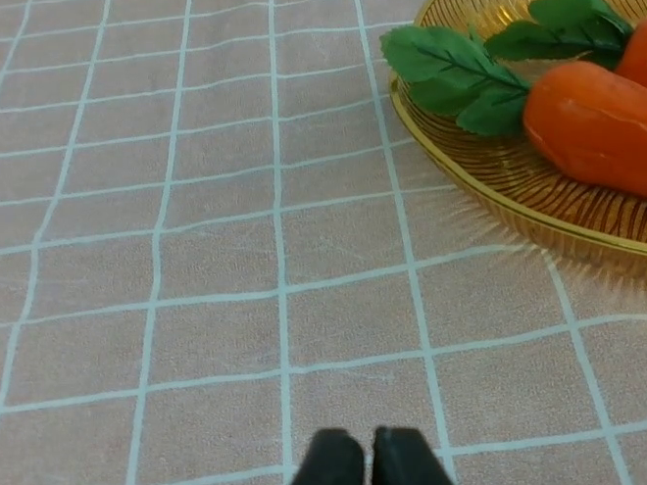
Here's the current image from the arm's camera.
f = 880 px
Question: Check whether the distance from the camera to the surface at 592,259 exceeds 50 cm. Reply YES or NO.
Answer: NO

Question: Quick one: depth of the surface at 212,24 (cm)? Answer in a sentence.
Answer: The camera sees the surface at 212,24 at a depth of 47 cm.

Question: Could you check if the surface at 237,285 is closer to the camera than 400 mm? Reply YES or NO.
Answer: YES

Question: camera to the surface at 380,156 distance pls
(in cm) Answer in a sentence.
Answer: The surface at 380,156 lies at roughly 36 cm from the camera.

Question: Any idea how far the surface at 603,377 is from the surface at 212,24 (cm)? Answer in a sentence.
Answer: The estimated distance from the surface at 212,24 to the surface at 603,377 is 29 cm.

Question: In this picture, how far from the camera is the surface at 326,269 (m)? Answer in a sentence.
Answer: Looking through the camera, the surface at 326,269 is about 0.32 m away.

